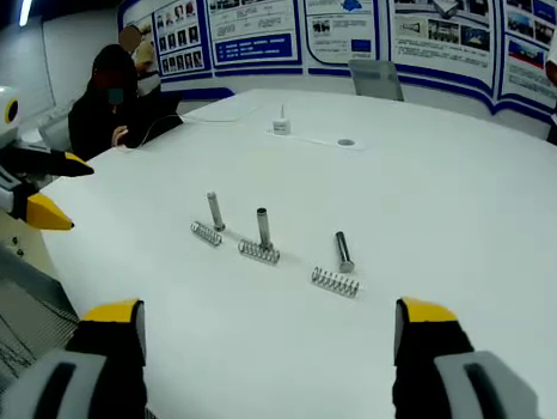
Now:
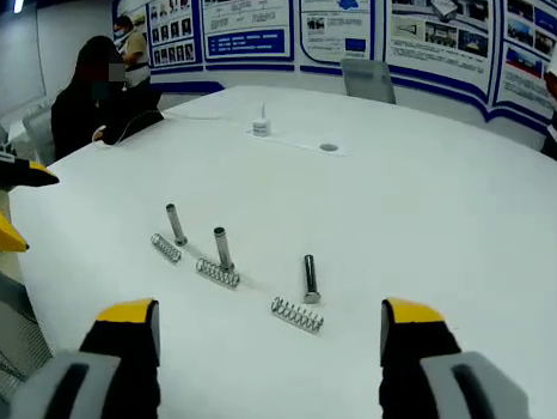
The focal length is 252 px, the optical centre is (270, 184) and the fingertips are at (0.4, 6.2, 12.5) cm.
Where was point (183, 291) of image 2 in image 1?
[225, 270]
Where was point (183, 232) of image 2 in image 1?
[222, 219]
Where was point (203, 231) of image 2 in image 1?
[243, 215]
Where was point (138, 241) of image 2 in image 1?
[177, 230]
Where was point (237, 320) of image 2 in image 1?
[277, 291]
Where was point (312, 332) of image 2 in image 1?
[349, 296]
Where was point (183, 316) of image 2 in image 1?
[225, 293]
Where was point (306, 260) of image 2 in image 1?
[337, 236]
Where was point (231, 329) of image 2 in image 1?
[275, 299]
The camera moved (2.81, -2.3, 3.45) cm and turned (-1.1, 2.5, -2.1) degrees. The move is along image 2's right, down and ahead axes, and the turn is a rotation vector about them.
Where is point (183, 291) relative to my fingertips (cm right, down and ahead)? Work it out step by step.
Match in image 1: (225, 270)
Lens distortion: too large to triangulate
Depth by eye ~ 24.2 cm
Right of the camera ~ -9.4 cm
Down from the camera ~ 11.4 cm
From the fingertips = (right, down, depth) - fingertips = (-9.4, 11.4, 24.2) - (0.4, 6.2, 12.5) = (-9.8, 5.2, 11.7) cm
Between the fingers? no
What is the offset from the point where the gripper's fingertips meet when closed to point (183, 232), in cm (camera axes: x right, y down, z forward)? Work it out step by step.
Match in image 1: (222, 219)
Lens distortion: too large to triangulate
Depth by eye ~ 30.5 cm
Right of the camera ~ -11.2 cm
Down from the camera ~ 6.1 cm
From the fingertips = (right, down, depth) - fingertips = (-11.2, 6.1, 30.5) - (0.4, 6.2, 12.5) = (-11.6, -0.1, 18.0) cm
Between the fingers? no
